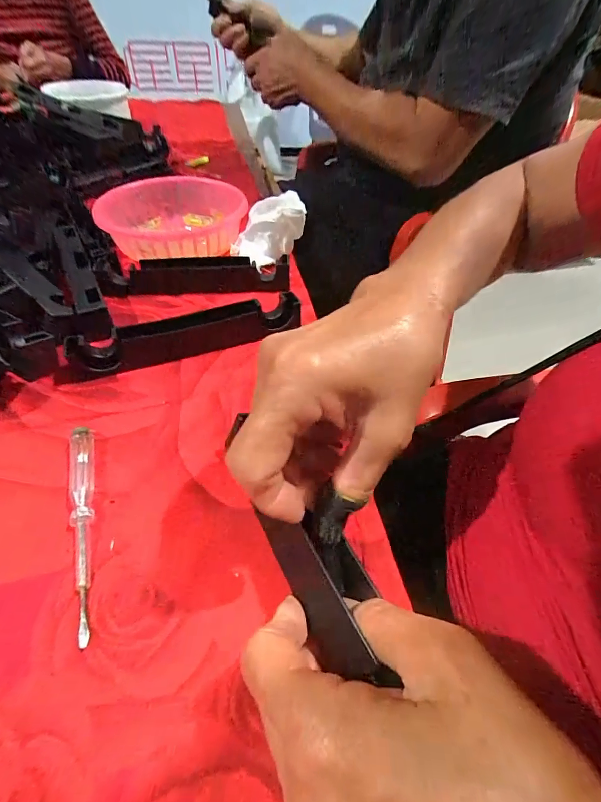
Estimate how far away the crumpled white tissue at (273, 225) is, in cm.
42.6
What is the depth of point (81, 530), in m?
0.21
